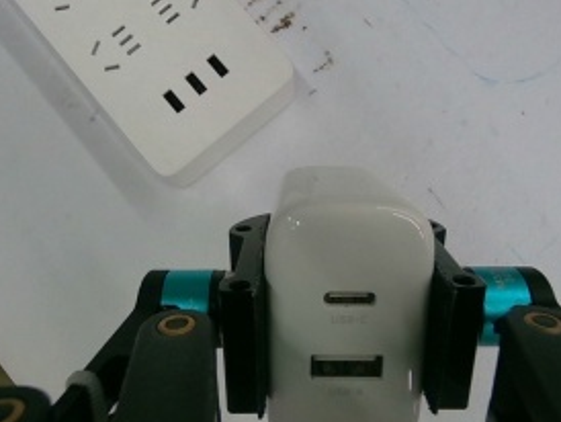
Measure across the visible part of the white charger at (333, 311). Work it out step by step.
Real size ~ 2.8 cm
Edge pixels: (271, 311), (424, 311)
Size in pixels = 424 - 271 = 153 px
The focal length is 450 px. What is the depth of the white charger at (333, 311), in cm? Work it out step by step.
Distance = focal length * real size / size in pixels = 450 * 2.8 / 153 = 8.2 cm
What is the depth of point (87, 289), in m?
0.238
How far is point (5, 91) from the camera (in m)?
0.250
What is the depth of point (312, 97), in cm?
24.8
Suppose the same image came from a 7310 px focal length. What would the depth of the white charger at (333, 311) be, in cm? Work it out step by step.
Distance = focal length * real size / size in pixels = 7310 * 2.8 / 153 = 133.8 cm
